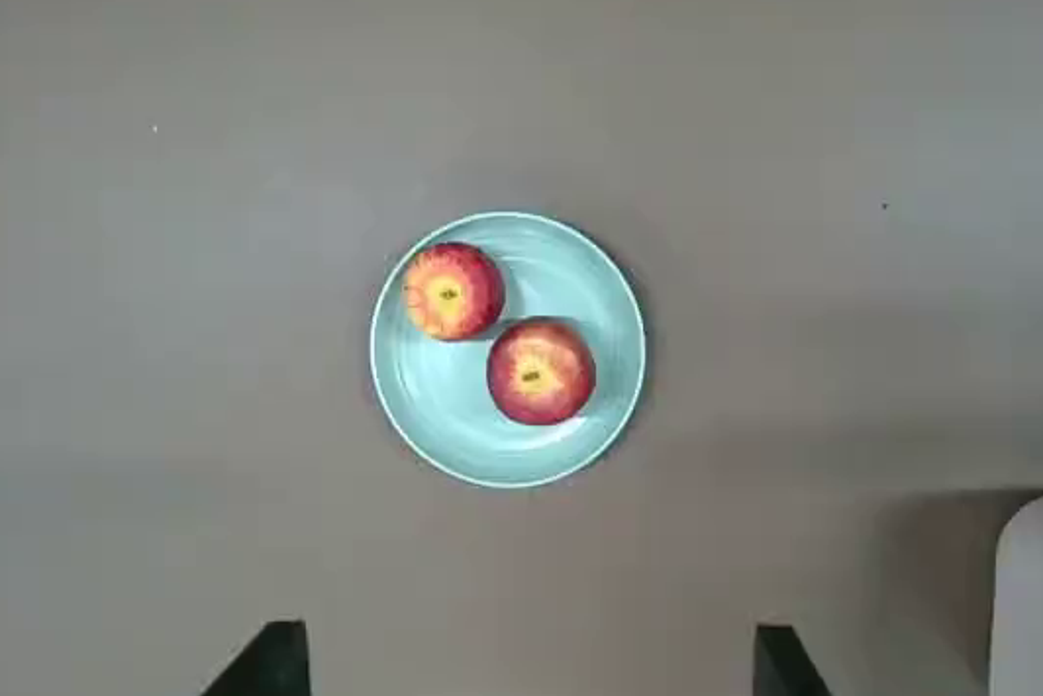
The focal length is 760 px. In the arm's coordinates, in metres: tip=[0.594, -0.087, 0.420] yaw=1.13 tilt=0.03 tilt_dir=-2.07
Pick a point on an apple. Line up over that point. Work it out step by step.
Apple: at (540, 367)
Where the gripper would land: (590, 396)
Offset right in the image ≈ -0.033 m
Offset up in the image ≈ 0.021 m
Image right, in the arm's axes = (cos(yaw), sin(yaw)) = (cos(1.13), sin(1.13)) = (0.427, 0.904)
Image up, in the arm's axes = (-sin(yaw), cos(yaw)) = (-0.904, 0.427)
Move = offset right × image right + offset up × image up = -0.033 × (0.427, 0.904) + 0.021 × (-0.904, 0.427) = (-0.033, -0.021) m
Target = tip + move = (0.594, -0.087) + (-0.033, -0.021) = (0.561, -0.108) m
Distance to move = √((-0.033)² + (-0.021)²) = 0.039 m
Lined up already (within 0.02 m)? 0.039 ≥ 0.02, so no
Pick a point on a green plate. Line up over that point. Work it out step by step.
Green plate: at (430, 383)
Where the gripper would land: (590, 396)
Offset right in the image ≈ -0.121 m
Offset up in the image ≈ 0.004 m
Image right, in the arm's axes = (cos(yaw), sin(yaw)) = (cos(1.13), sin(1.13)) = (0.427, 0.904)
Image up, in the arm's axes = (-sin(yaw), cos(yaw)) = (-0.904, 0.427)
Move = offset right × image right + offset up × image up = -0.121 × (0.427, 0.904) + 0.004 × (-0.904, 0.427) = (-0.055, -0.108) m
Target = tip + move = (0.594, -0.087) + (-0.055, -0.108) = (0.539, -0.195) m
Distance to move = √((-0.055)² + (-0.108)²) = 0.121 m
Lined up already (within 0.02 m)? 0.121 ≥ 0.02, so no
